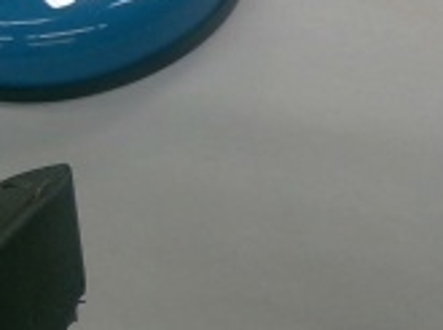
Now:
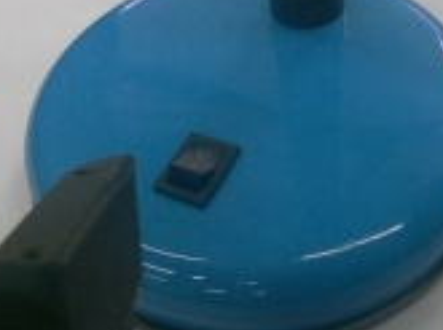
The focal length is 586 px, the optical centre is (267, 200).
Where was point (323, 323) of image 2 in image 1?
[101, 69]
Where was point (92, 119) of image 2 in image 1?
out of view
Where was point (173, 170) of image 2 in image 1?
out of view
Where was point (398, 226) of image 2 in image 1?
out of view
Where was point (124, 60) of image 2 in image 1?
out of view
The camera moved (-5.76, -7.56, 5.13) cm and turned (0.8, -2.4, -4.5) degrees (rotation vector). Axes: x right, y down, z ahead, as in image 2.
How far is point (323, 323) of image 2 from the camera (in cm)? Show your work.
Match in image 1: (101, 69)
Lens distortion: small
Without the rotation = (101, 69) rotated by (-0.8, 2.4, 4.5) degrees = (138, 67)
Disparity in y = 67 - 323 = -256 px
Pixels from centre = 67 - 200 = -133 px
Depth = (focal length · move down - pixels from centre · move ahead) / disparity = (586 · (-7.56) - (-133) · 5.13) / (-256) = (-4430.16 - (-682.29)) / (-256) = -3747.87 / (-256) = 14.6 cm
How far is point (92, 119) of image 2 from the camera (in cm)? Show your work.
Match in image 1: out of view, so can't triangulate
Depth ≈ 16.7 cm
